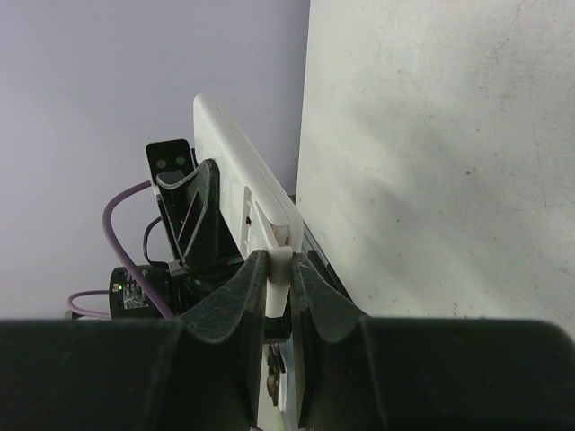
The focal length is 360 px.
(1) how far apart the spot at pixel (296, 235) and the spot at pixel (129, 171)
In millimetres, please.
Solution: 575
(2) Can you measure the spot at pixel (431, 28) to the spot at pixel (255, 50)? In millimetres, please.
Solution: 394
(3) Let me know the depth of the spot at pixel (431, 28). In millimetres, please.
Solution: 268
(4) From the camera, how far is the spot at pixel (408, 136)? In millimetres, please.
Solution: 307
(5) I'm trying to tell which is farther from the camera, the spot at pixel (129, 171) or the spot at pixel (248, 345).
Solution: spot at pixel (129, 171)
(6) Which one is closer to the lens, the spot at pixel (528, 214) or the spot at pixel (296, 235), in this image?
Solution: spot at pixel (296, 235)
